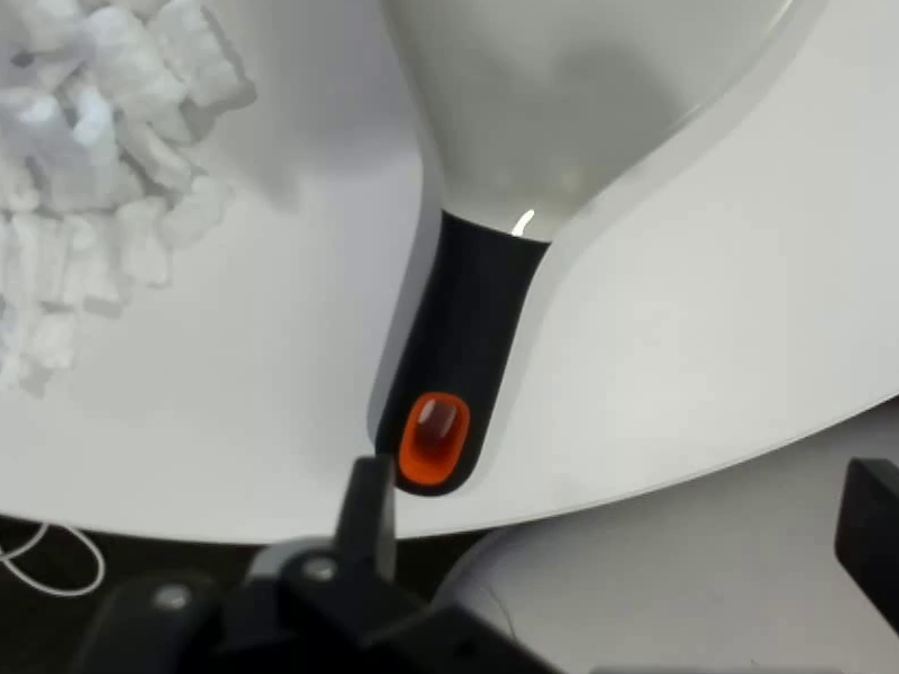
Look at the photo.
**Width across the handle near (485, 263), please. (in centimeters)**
3.4cm.

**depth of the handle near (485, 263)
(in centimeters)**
26.1cm.

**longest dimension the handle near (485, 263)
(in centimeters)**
9.4cm.

